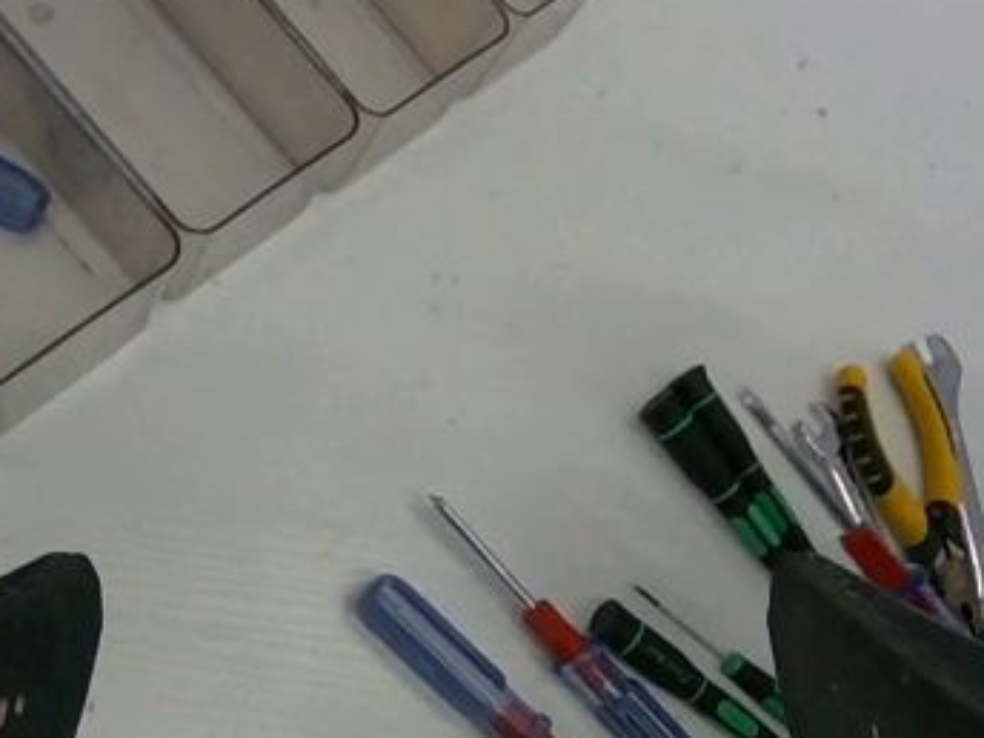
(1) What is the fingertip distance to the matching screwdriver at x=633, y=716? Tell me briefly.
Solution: 27.4 cm away.
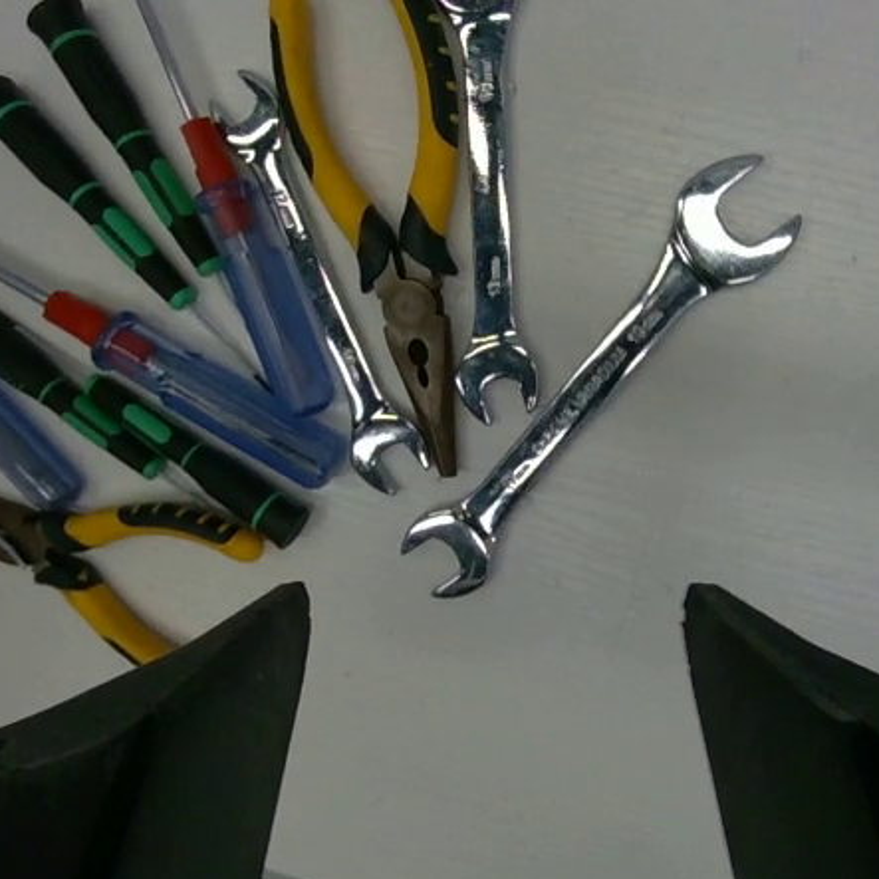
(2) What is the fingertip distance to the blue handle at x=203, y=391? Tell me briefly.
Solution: 17.5 cm away.
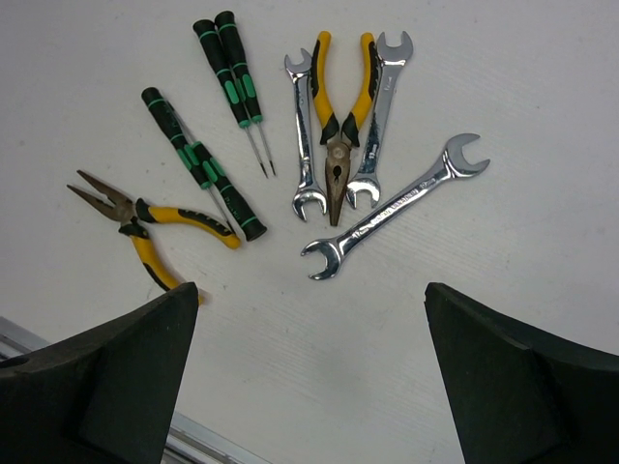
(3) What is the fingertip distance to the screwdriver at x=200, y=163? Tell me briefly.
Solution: 21.4 cm away.
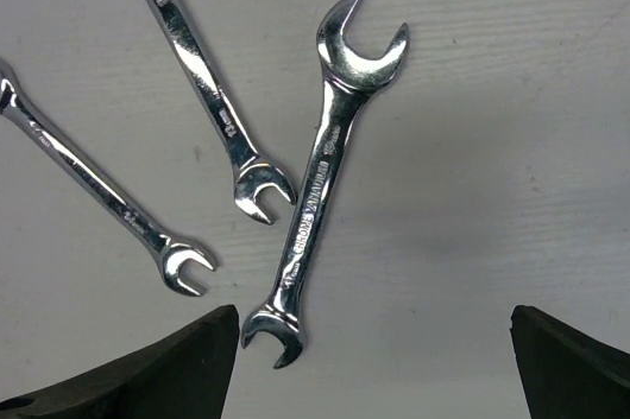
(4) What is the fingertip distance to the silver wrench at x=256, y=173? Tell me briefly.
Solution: 10.5 cm away.
